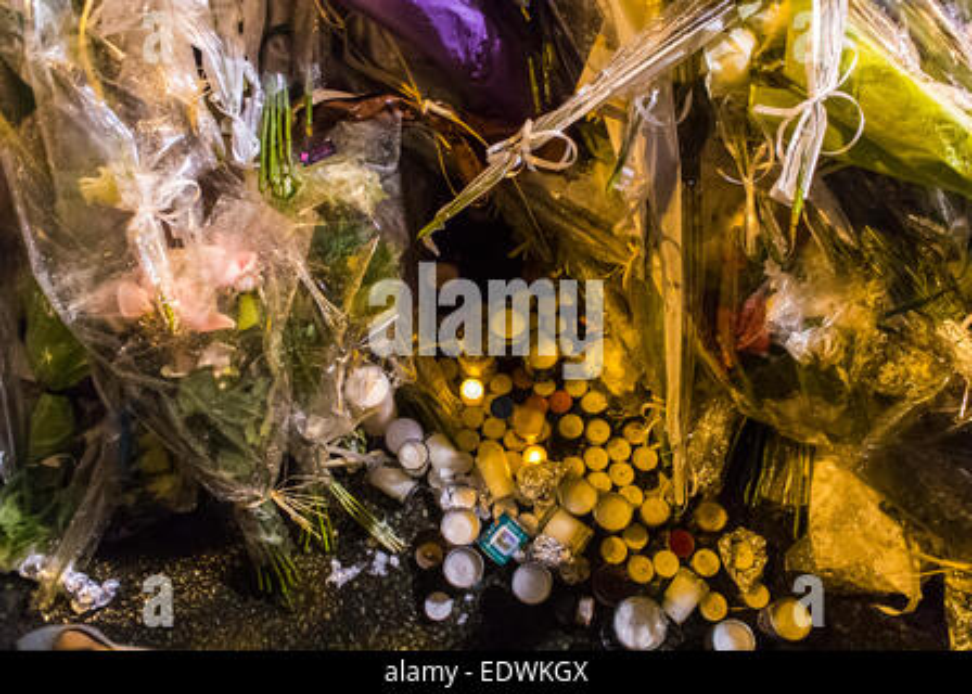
The paper wrapper at (853, 538) is roughly 0.12 metres across.
The yellow candle at (495, 469) and the paper wrapper at (853, 538) sit about 0.42 metres from each other.
The depth of the white candle at (372, 397) is 1.29 metres.
The estimated width of the white candle at (372, 397) is 0.05 metres.
